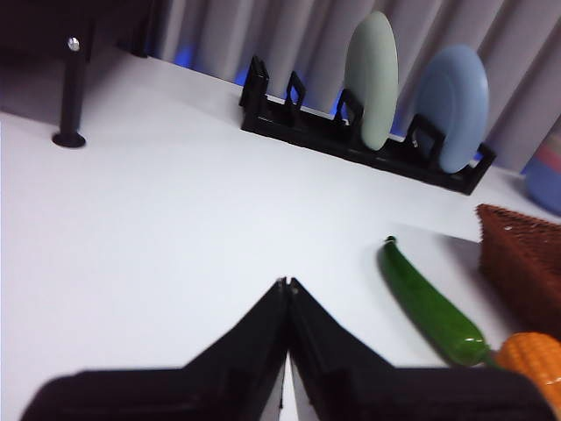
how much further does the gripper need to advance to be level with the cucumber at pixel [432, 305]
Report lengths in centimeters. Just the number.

15.9

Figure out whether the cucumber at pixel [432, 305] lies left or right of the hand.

right

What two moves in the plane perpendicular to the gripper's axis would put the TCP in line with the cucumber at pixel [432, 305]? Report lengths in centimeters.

right 11.7, down 11.2

